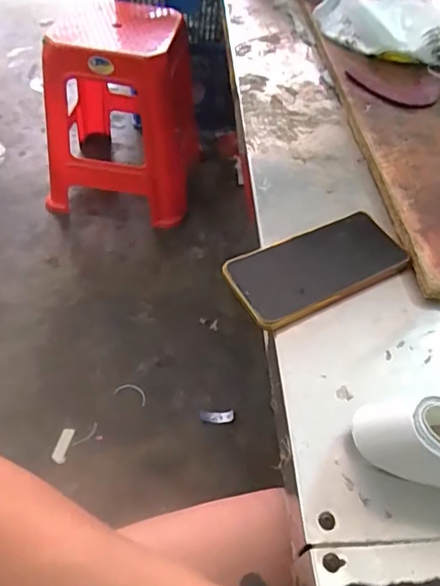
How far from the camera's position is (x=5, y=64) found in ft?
6.939

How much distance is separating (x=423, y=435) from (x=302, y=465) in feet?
0.286

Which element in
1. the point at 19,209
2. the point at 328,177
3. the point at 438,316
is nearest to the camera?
the point at 438,316

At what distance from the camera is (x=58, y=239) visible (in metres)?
1.526

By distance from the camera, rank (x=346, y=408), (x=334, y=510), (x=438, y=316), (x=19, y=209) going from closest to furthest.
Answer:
(x=334, y=510) < (x=346, y=408) < (x=438, y=316) < (x=19, y=209)

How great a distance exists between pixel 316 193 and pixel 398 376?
22.2cm

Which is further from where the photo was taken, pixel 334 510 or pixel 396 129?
pixel 396 129

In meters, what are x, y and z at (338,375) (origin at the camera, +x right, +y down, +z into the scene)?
(0.090, 0.063, 0.395)

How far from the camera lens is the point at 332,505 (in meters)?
0.337

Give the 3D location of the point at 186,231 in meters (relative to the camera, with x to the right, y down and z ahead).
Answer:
(-0.095, -0.180, 1.492)

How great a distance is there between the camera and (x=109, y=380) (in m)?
1.184

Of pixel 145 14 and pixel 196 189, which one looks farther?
pixel 196 189

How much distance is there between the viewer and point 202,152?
5.557 feet

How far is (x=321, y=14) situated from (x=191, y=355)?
2.475ft

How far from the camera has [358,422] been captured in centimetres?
35.2

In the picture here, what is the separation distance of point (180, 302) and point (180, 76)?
23.60 inches

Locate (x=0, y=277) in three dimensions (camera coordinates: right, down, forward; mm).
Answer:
(-572, -43, 1383)

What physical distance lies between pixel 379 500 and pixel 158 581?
194mm

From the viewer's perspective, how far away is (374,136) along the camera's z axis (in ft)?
1.863

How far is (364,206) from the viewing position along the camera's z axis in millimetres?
522

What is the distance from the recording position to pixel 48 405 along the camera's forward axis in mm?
1162

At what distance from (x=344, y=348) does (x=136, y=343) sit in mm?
893

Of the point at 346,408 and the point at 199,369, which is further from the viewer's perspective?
the point at 199,369
